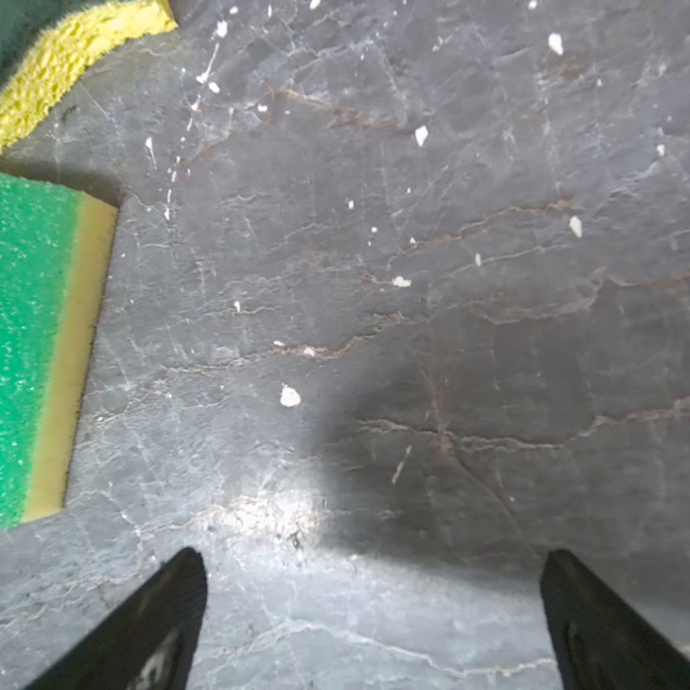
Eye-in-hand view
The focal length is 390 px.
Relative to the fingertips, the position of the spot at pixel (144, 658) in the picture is lower.
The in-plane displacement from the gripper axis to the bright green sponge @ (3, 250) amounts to 5 in to the left and 2 in up.
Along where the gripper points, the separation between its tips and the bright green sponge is 3 in.
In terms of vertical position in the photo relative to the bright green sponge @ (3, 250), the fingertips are further down.
